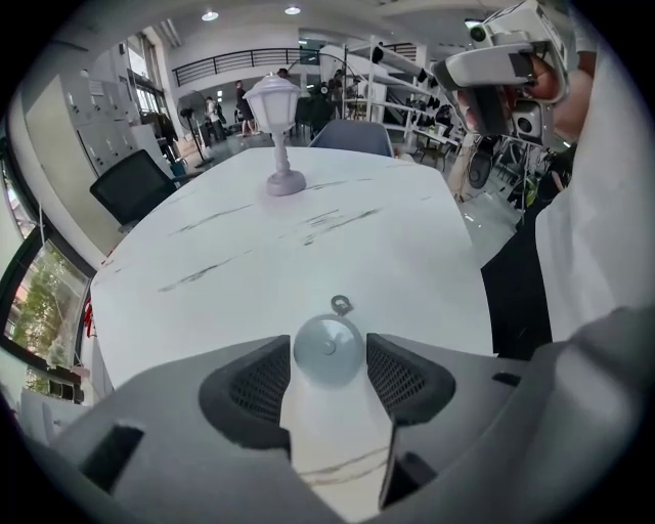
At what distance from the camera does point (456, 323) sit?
11.8 cm

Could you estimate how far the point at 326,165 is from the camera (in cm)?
34.7

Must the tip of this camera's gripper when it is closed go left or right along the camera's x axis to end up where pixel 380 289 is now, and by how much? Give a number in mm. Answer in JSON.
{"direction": "right", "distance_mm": 45}

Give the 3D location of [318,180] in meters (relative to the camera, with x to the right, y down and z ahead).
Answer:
(-0.014, -0.160, 0.289)

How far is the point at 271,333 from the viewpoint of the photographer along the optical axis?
0.12 metres

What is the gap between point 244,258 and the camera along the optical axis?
169 millimetres

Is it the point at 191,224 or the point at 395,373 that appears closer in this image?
the point at 395,373

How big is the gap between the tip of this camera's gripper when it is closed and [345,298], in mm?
35

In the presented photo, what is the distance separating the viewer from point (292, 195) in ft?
0.83

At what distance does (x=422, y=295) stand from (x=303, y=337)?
12.1 cm

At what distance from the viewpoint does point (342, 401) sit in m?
0.09

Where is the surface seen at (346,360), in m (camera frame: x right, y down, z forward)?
(0.013, 0.063, 0.086)

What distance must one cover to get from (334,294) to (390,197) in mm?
208

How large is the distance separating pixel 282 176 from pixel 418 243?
0.793 feet

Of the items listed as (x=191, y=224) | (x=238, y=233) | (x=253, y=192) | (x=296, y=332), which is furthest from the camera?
(x=253, y=192)

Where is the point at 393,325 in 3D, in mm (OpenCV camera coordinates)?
(59, 57, 122)

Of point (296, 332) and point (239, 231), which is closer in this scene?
point (296, 332)

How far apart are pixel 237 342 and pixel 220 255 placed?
11.3 centimetres

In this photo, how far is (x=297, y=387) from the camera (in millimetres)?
94

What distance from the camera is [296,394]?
9.1cm

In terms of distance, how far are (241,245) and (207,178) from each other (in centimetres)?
36.6

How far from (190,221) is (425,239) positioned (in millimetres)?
383

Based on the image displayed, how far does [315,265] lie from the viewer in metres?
0.16

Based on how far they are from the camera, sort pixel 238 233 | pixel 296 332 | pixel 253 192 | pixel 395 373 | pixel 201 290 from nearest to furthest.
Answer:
pixel 395 373 < pixel 296 332 < pixel 201 290 < pixel 238 233 < pixel 253 192

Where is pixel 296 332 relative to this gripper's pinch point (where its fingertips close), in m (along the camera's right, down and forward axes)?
(-0.033, 0.007, 0.010)

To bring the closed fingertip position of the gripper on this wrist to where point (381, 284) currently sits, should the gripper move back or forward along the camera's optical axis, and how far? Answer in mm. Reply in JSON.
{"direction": "forward", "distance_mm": 38}

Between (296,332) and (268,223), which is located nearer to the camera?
(296,332)
